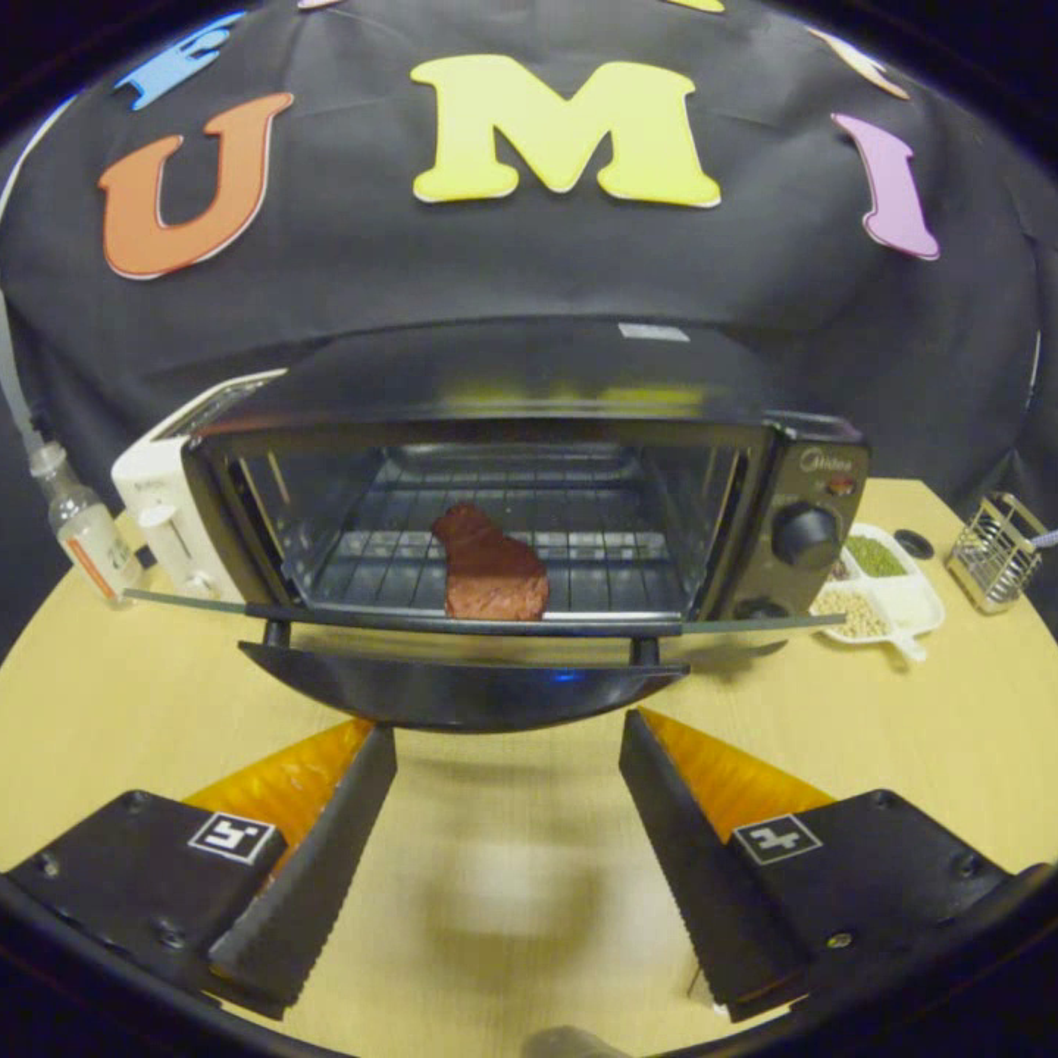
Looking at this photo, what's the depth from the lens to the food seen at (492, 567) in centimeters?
29 cm
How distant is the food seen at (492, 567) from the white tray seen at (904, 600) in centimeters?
36 cm
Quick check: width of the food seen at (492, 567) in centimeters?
6 cm
